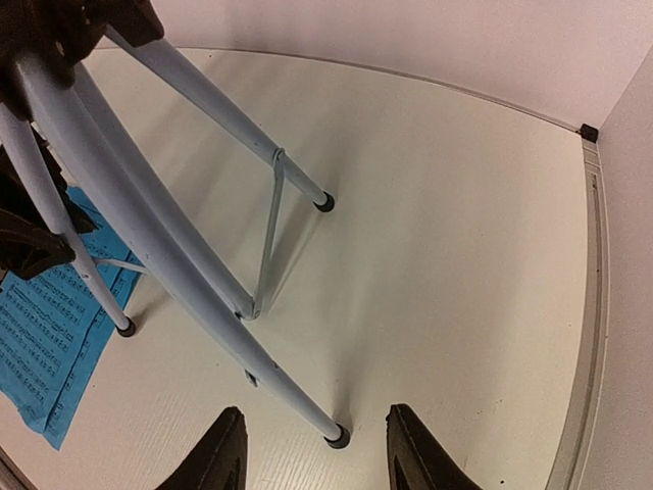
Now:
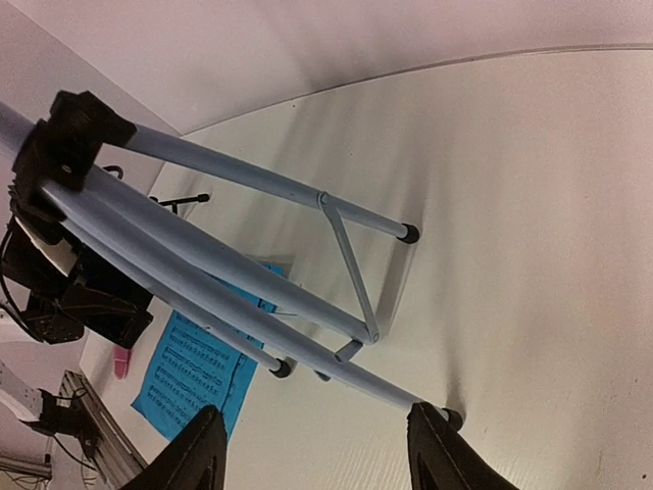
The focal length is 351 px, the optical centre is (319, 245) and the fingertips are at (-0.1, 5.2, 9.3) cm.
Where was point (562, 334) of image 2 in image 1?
[443, 354]
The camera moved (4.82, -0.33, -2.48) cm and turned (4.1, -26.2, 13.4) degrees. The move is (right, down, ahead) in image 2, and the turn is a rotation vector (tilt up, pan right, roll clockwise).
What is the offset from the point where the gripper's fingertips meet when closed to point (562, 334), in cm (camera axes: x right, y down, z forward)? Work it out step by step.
Match in image 1: (443, 354)
Lens distortion: too large to triangulate
Estimated depth ~ 23.4 cm
Right of the camera ~ 19.9 cm
Down from the camera ~ 7.3 cm
Offset = (right, down, depth) - fingertips = (19.9, 7.3, 23.4) - (-0.1, 5.2, 9.3) = (20.0, 2.1, 14.1) cm
Between the fingers? no
